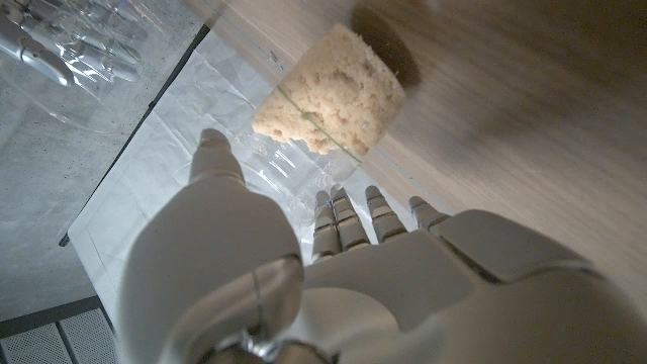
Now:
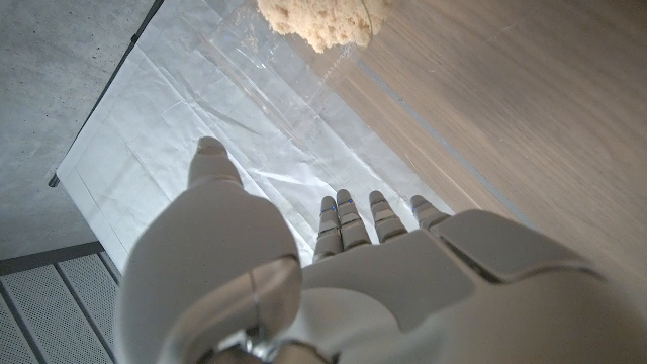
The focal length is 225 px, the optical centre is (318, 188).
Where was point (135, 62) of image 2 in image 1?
[151, 125]
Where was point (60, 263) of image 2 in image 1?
[61, 321]
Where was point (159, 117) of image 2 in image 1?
[170, 177]
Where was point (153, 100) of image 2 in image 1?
[165, 160]
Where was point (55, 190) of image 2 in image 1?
[65, 248]
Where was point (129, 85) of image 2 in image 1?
[144, 147]
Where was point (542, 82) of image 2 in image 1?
[579, 221]
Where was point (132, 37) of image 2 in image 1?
[150, 103]
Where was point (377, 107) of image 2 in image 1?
[385, 174]
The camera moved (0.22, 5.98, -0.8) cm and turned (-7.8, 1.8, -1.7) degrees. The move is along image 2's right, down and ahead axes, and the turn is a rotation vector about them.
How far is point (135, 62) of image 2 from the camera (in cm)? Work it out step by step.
In image 1: (151, 125)
Lens distortion: small, but non-square pixels can throw off triangulation
Depth by eye ≈ 75.8 cm
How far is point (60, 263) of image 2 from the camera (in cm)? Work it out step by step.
In image 1: (61, 321)
Lens distortion: small, but non-square pixels can throw off triangulation
Depth by eye ≈ 122.9 cm
